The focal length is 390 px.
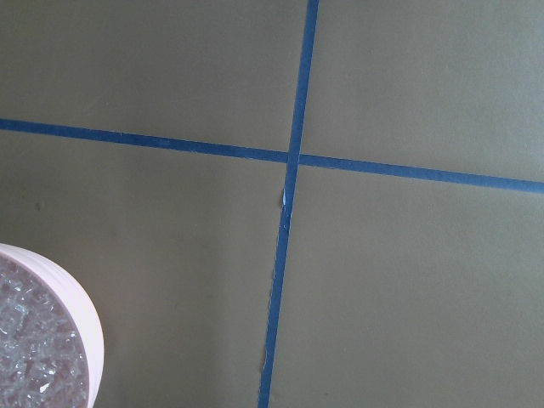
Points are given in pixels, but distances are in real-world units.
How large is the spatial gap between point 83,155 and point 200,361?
0.23 meters

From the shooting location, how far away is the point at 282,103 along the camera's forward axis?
0.37 meters

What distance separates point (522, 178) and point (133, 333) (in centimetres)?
40.1

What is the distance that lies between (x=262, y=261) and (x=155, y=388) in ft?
0.53

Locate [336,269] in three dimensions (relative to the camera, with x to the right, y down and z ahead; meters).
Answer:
(0.061, 0.064, 0.377)

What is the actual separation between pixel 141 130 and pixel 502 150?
0.34 metres

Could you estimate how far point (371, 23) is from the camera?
0.36 meters

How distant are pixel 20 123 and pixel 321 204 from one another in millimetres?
293

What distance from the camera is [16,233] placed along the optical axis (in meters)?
0.37

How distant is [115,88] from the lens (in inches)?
14.44

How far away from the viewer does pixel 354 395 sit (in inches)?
15.10

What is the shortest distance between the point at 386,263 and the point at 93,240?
0.28 m

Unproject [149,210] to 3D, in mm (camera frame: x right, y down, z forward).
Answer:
(-118, 7, 373)

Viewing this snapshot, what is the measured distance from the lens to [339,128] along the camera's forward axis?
370 mm

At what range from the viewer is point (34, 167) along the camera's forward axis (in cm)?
37.0

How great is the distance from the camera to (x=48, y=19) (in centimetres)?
36.3

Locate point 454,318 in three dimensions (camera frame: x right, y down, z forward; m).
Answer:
(0.175, 0.112, 0.380)

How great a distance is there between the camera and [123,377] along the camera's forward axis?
381mm
